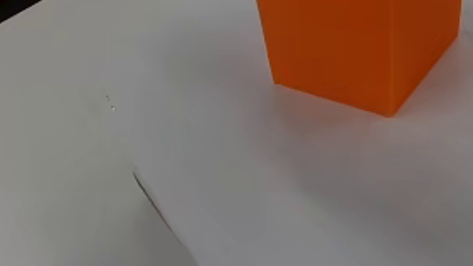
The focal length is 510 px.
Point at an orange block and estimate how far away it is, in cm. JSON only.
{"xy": [364, 34], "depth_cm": 29.2}
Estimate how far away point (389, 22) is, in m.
0.277
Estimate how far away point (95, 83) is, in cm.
43.1
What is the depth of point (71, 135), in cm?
39.2
